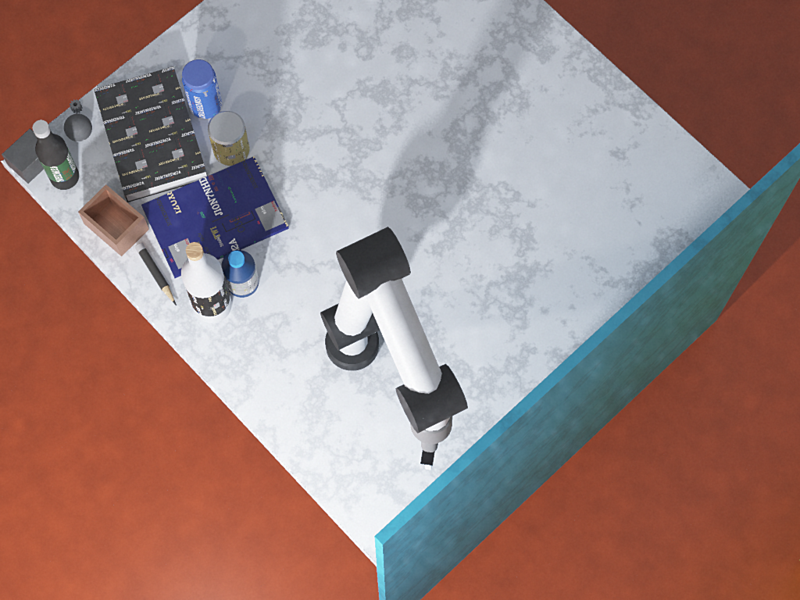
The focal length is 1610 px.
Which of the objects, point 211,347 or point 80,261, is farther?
point 80,261

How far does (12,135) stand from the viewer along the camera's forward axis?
13.321ft

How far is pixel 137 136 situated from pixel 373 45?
1.725ft

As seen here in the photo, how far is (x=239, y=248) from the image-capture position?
10.507 feet

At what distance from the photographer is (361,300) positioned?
258.0 cm

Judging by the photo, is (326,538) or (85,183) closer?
(85,183)

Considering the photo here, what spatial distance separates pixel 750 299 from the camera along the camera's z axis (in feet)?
12.85

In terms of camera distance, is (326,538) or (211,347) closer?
(211,347)

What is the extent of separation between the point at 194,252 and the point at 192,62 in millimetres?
489

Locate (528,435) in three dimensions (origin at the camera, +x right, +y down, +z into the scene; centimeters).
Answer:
(23.7, 25.0, 297.5)

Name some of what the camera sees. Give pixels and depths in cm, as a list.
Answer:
- book (216, 214): 322.4 cm
- marker (154, 270): 318.0 cm

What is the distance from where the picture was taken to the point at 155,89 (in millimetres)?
3291

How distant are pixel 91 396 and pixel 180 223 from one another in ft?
2.57

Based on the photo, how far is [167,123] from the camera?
3.27m

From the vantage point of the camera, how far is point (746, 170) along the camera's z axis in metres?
4.03

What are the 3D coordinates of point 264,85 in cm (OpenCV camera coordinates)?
(-28.0, -44.3, 333.4)

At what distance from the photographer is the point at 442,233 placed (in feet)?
10.58

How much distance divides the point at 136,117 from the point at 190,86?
162 millimetres
